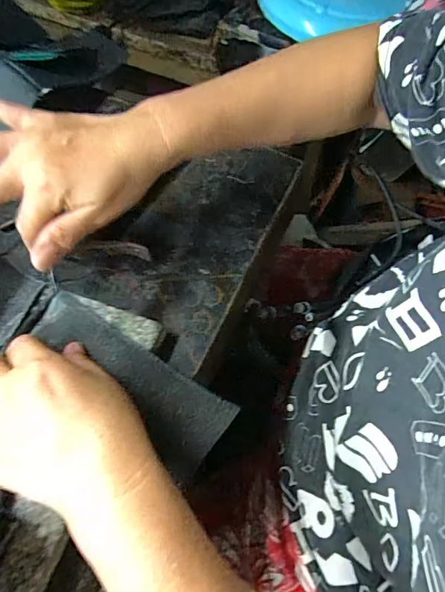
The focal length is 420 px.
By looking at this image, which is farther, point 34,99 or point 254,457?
point 254,457

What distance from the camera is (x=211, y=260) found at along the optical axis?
37.7 centimetres

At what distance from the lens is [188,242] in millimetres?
385

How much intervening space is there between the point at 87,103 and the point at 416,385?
1.396ft

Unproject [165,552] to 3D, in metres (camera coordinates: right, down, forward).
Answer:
(-0.027, 0.124, 0.215)

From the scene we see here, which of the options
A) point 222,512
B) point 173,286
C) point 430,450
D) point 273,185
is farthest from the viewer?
point 222,512

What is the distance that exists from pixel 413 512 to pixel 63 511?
21.9cm

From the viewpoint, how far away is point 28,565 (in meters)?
0.27

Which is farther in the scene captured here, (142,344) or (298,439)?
(298,439)

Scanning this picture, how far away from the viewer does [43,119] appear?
29.7cm

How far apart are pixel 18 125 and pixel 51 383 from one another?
185mm

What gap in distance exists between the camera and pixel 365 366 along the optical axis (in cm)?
31.4

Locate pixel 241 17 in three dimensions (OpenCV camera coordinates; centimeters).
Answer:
(3.1, -46.0, 66.9)

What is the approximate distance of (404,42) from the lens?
11.26 inches

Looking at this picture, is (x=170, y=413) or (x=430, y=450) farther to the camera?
(x=170, y=413)

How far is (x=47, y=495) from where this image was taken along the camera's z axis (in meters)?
0.24

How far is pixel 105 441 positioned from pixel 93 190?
157mm

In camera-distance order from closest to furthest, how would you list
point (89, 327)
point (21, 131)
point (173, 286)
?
point (21, 131), point (89, 327), point (173, 286)

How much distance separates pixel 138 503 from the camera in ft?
0.73

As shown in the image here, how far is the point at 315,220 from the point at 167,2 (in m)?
0.62

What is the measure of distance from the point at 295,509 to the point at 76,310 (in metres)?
0.28

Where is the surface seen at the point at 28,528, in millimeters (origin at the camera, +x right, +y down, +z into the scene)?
(-119, 143, 278)

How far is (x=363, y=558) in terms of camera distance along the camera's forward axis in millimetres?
339
